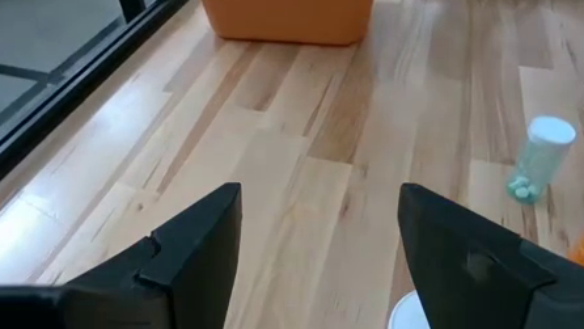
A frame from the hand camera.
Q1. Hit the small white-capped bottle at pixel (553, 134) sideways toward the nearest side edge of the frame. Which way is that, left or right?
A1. Right

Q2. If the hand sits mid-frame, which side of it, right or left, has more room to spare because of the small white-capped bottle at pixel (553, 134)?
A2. Left

